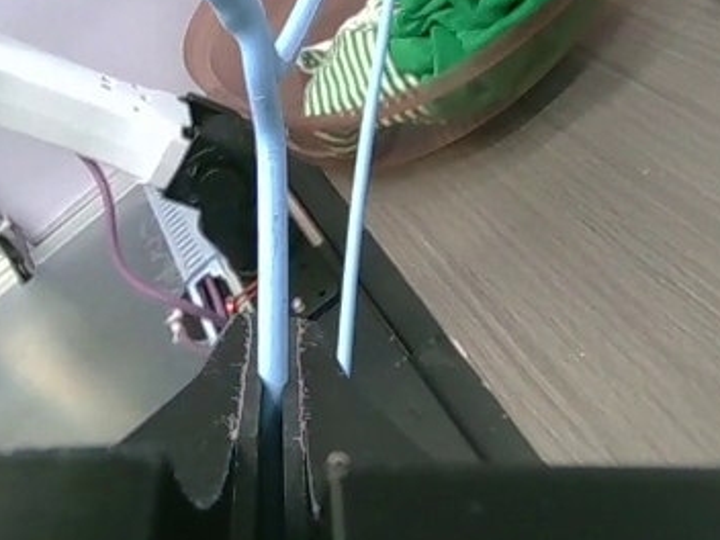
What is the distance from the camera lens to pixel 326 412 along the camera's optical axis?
0.094 metres

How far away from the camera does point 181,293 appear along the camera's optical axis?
2.399ft

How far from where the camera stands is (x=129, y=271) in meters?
0.758

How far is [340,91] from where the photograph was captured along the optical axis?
2.132 ft

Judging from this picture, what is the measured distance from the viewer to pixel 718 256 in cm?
49.6

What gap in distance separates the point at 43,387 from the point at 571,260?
0.502 meters

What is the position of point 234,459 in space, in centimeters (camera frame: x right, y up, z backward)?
(-1.3, -1.9, -7.9)

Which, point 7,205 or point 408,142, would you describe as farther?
point 7,205

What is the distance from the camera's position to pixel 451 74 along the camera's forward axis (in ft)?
1.822

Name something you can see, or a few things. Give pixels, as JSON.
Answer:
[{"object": "bare hanger", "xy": [244, 27]}]

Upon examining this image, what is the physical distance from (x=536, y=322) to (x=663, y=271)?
0.083m

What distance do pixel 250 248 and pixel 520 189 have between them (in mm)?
213

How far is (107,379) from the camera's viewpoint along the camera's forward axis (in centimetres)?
71.2

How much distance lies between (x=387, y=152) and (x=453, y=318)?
0.168m

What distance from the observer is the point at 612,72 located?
62.6 centimetres

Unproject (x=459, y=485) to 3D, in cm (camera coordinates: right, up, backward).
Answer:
(0.4, -0.9, -3.4)

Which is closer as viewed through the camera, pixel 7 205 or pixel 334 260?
pixel 334 260

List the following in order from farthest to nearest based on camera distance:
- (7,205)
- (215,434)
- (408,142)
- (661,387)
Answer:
(7,205) → (408,142) → (661,387) → (215,434)
